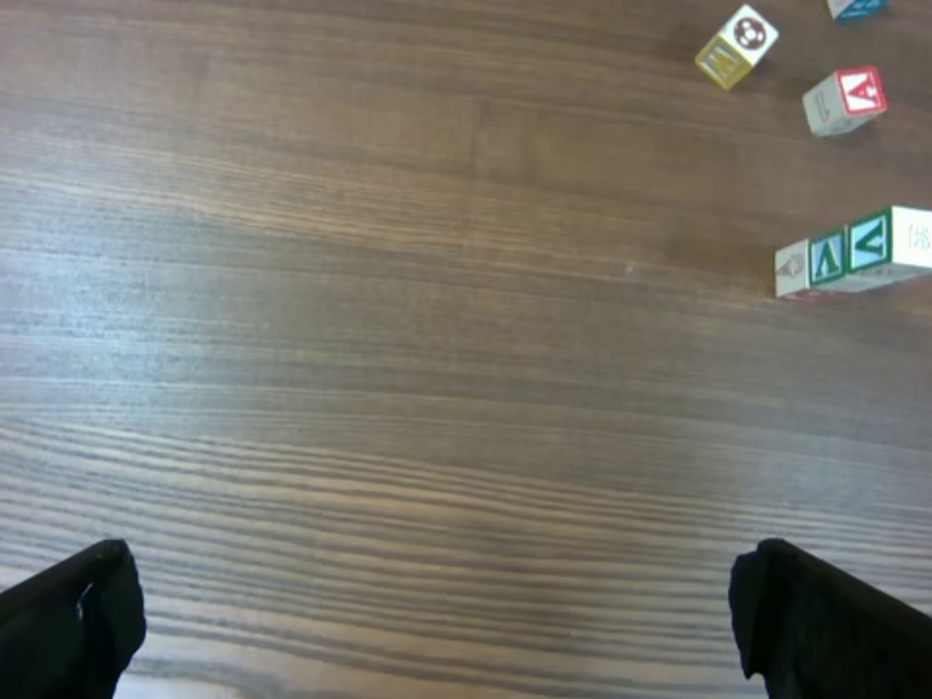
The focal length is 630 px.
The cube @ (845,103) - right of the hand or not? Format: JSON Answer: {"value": true}
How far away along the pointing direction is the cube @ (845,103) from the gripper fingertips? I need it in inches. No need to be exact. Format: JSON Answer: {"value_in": 14}
